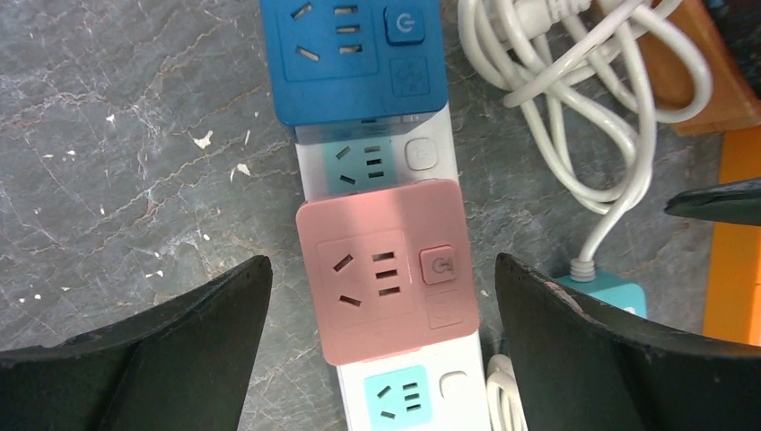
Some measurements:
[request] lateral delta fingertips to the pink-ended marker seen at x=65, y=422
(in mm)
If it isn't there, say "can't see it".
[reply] can't see it
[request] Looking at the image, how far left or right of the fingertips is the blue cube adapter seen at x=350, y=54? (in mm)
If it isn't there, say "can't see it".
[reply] left: 10 millimetres
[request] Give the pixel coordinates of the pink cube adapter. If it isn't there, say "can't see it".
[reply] x=381, y=310
